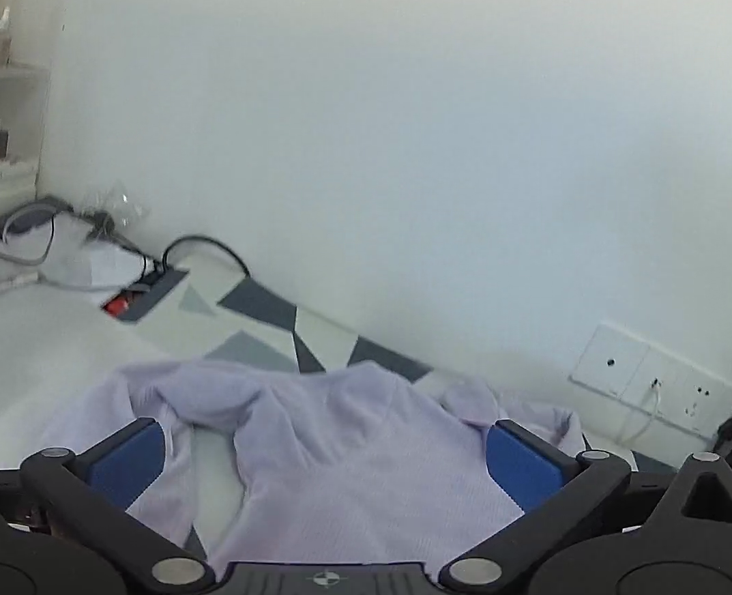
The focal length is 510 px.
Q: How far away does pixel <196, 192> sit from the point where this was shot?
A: The image puts pixel <196, 192> at a depth of 67.7 centimeters.
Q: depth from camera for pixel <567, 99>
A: The distance between the camera and pixel <567, 99> comes out to 53.6 centimeters.
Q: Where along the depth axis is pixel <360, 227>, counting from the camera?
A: Pixel <360, 227> sits 64.3 centimeters from the camera.
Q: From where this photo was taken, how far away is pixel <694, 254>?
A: The estimated depth of pixel <694, 254> from the camera is 55.9 centimeters.
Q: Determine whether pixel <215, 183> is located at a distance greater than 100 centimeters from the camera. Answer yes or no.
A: no
